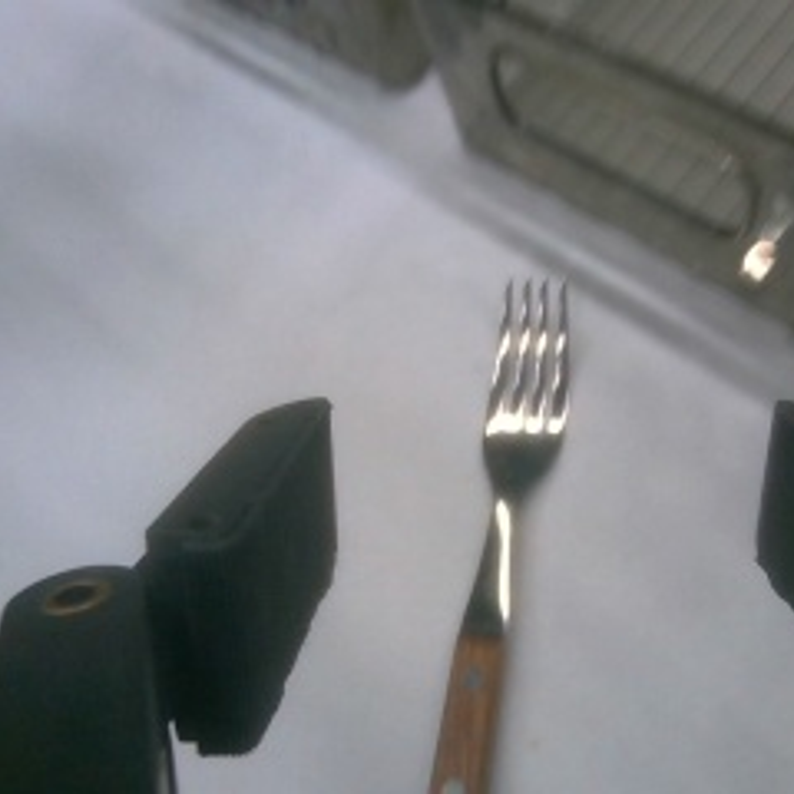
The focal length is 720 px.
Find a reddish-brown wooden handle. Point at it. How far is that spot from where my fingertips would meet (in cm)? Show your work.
Where the fingertips would meet: pixel (538, 439), depth ≈ 11.2 cm
Reddish-brown wooden handle: pixel (474, 676), depth ≈ 19.1 cm
Ahead = object depth - fingertip depth = 19.1 - 11.2 = 7.9 cm
Right of the fingertips ≈ -1.1 cm
Down from the fingertips ≈ 6.8 cm
Straight-line distance = √(ahead² + right² + down²) = √(7.9² + (-1.1)² + 6.8²) = 10.5 cm
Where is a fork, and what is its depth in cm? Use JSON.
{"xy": [527, 395], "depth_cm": 22.3}
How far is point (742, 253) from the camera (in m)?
0.195
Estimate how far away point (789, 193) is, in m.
0.162
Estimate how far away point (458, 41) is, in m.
0.206
